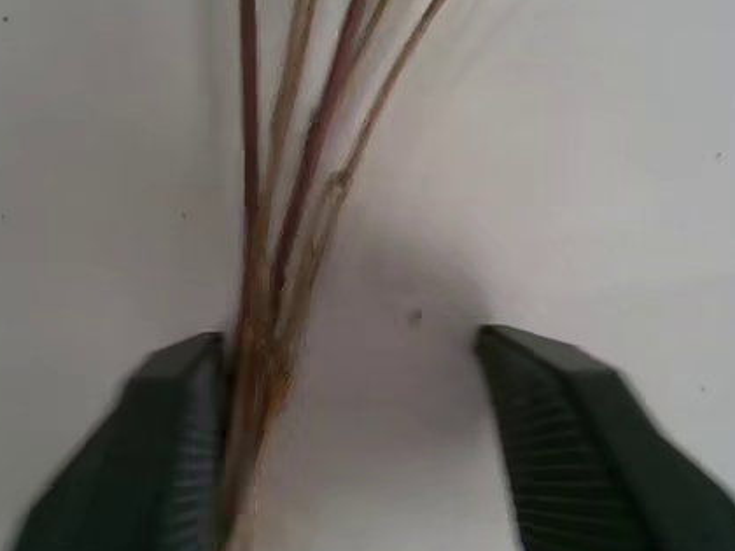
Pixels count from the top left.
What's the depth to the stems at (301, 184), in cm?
10.3 cm, roughly.
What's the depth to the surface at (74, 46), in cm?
About 10.4 cm from the camera.
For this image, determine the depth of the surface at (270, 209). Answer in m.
Maybe 0.101 m.
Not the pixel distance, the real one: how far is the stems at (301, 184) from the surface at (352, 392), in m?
Looks like 0.032 m.
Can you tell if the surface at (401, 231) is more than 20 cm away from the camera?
no
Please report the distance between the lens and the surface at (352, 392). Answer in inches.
Maybe 4.2 in.
